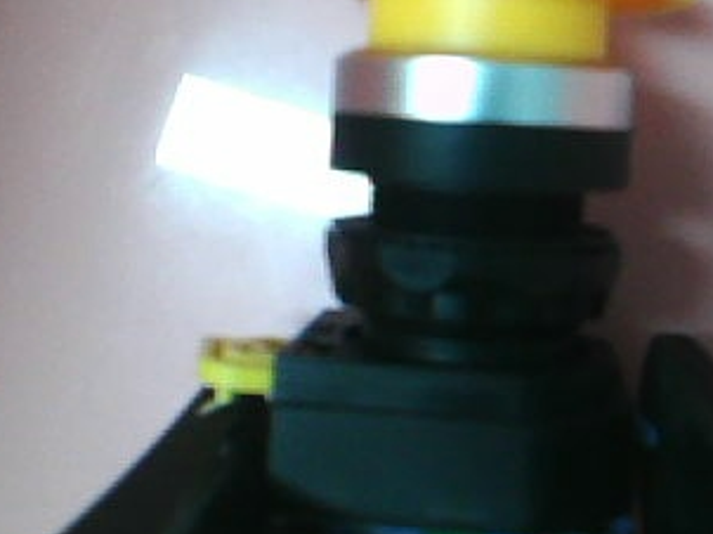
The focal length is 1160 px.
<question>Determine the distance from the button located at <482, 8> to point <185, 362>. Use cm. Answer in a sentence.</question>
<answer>Measured point to point, the button located at <482, 8> and point <185, 362> are 6.1 cm apart.</answer>
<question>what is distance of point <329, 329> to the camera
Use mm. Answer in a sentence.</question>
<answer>The camera sees point <329, 329> at a depth of 109 mm.</answer>
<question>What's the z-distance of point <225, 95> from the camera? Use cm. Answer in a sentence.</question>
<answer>Point <225, 95> has a depth from the camera of 13.6 cm.</answer>
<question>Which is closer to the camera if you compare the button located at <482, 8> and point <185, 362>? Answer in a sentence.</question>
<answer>Comparing the button located at <482, 8> with point <185, 362>, the nearer to the camera is the button located at <482, 8>.</answer>
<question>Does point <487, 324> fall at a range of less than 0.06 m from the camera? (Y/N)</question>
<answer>N</answer>
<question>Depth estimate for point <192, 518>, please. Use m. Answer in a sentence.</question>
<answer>The depth of point <192, 518> is 0.087 m.</answer>
